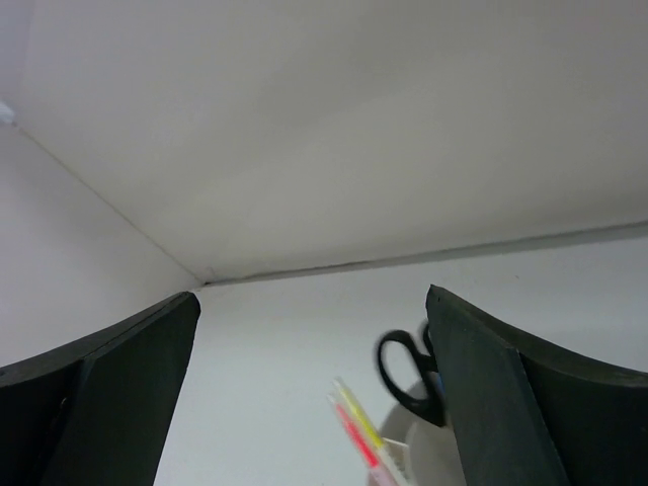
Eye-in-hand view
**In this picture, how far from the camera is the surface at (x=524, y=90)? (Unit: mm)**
~343 mm

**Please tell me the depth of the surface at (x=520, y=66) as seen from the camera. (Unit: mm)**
~330 mm

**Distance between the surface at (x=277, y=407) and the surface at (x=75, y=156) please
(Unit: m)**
~0.73 m

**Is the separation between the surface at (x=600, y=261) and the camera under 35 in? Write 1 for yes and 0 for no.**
1

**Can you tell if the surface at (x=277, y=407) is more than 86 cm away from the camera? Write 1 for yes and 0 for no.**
0

